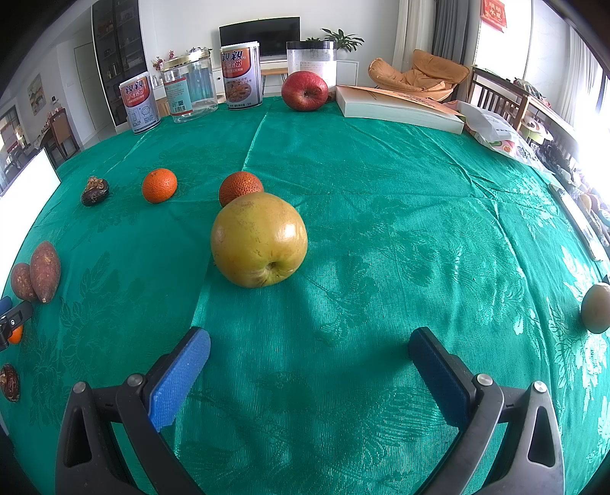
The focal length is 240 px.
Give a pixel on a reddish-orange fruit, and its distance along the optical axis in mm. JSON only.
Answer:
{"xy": [239, 187], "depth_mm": 140}

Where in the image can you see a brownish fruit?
(597, 308)

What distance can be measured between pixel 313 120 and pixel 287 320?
266 millimetres

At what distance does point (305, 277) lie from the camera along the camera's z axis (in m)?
0.131

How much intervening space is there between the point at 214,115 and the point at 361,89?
0.240 m

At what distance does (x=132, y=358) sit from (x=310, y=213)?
0.150m

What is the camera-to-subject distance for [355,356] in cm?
10.5

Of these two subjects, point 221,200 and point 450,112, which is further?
point 450,112

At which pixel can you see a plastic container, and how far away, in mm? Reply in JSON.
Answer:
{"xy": [312, 61], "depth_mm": 266}

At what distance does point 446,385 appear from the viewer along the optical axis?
0.067 meters

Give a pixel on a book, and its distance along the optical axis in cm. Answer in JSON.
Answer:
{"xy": [396, 106], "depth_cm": 26.6}

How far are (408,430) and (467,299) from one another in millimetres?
86

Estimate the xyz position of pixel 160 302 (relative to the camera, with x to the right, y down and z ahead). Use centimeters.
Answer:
(-8.9, 2.4, 12.0)

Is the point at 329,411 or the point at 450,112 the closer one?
the point at 329,411

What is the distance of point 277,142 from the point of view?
0.753 feet

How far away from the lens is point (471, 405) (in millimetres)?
51

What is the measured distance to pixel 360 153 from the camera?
0.215 metres

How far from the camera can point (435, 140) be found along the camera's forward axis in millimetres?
253

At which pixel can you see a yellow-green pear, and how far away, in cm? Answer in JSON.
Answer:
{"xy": [259, 239], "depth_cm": 10.0}

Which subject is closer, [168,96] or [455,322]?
[455,322]

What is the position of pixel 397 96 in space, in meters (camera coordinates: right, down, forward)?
(0.136, -0.253, 0.273)

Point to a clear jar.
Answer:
(189, 91)

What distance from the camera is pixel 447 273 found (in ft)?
0.430
